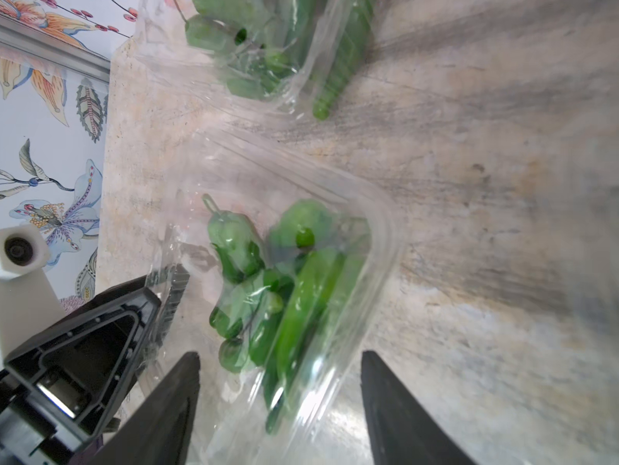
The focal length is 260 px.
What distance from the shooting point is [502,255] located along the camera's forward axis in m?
0.121

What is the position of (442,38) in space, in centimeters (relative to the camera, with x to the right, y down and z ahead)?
(6.4, -8.9, 13.2)

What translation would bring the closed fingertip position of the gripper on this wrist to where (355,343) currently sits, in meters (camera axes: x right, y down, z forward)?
(0.037, 0.012, 0.060)

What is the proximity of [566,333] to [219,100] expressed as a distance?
0.264 metres

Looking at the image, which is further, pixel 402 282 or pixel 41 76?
pixel 41 76

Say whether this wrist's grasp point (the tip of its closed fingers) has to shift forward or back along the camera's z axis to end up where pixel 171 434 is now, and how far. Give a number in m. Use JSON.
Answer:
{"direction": "back", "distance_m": 0.023}

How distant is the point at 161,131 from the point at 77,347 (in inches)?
9.72

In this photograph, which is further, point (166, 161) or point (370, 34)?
point (166, 161)

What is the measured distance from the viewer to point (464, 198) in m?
0.128

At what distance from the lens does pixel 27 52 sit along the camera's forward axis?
0.357 metres

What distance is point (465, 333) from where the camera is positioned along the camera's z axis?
0.128 m

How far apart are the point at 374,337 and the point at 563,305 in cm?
7.7

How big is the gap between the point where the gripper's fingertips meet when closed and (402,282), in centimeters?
7.9

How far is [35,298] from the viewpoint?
0.520 ft

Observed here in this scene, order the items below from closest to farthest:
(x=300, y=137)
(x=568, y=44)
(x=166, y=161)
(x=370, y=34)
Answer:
(x=568, y=44)
(x=370, y=34)
(x=300, y=137)
(x=166, y=161)

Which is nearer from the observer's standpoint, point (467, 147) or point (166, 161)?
point (467, 147)

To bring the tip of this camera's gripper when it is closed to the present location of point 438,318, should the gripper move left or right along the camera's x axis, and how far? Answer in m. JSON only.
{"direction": "right", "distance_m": 0.072}

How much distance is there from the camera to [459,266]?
130mm

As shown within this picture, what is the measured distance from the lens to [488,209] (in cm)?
12.3

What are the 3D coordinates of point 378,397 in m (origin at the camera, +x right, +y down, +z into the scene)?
(0.021, 0.048, 0.086)

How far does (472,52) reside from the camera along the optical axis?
126 millimetres

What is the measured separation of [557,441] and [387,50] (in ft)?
0.583

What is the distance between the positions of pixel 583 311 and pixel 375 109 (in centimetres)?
11.9

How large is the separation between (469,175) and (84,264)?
2.086 ft

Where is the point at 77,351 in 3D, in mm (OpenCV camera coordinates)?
(-132, 63, 135)

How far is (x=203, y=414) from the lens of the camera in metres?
0.230

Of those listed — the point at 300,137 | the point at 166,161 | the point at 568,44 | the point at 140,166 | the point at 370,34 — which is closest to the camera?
the point at 568,44
